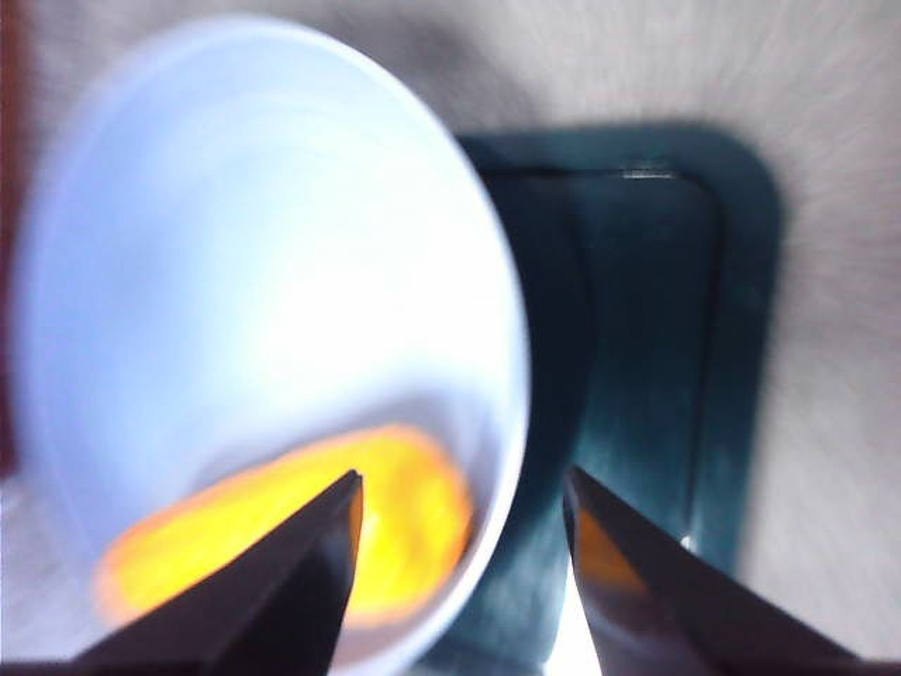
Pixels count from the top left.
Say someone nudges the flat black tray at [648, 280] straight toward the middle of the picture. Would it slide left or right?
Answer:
Left
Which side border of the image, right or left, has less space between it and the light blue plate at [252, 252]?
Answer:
Left
